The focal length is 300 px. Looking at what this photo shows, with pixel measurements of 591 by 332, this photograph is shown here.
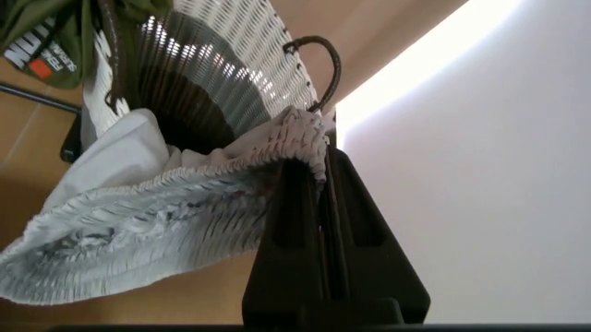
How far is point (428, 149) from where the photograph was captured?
79.2 centimetres

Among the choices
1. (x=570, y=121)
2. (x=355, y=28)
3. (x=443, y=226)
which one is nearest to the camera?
(x=570, y=121)

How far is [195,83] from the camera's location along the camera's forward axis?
0.74 meters

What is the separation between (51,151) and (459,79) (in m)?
0.98

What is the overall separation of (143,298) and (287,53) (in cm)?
58.3

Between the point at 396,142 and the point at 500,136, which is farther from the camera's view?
the point at 396,142

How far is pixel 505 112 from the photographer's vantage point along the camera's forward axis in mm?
651

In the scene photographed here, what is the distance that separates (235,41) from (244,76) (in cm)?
7.3

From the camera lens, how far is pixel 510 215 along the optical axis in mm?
589

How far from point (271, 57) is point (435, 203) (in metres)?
0.52

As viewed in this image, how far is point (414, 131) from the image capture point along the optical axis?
33.52 inches

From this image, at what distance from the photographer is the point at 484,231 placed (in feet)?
2.03

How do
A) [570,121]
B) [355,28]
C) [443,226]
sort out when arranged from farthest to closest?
1. [355,28]
2. [443,226]
3. [570,121]

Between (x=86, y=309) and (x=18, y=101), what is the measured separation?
18.20 inches

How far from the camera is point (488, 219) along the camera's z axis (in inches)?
24.43

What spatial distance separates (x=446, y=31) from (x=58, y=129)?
3.330 feet

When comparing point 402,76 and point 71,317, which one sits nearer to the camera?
point 71,317

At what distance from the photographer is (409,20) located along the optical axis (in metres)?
0.85

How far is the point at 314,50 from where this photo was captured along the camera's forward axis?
95.8 cm

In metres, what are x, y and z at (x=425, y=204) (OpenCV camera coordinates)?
(0.330, 0.097, 0.752)

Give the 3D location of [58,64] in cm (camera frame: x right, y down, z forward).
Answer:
(-25.2, -10.9, 31.1)

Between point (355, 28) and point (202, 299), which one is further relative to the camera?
point (355, 28)

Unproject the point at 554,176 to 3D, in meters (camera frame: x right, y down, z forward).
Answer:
(0.482, 0.019, 0.546)
